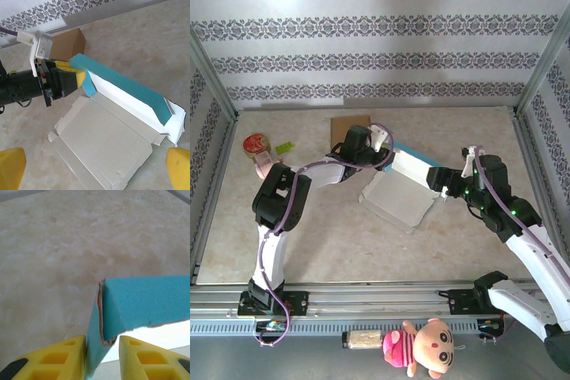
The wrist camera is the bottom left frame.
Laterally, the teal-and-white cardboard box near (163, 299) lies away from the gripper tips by 2.6 cm to the right.
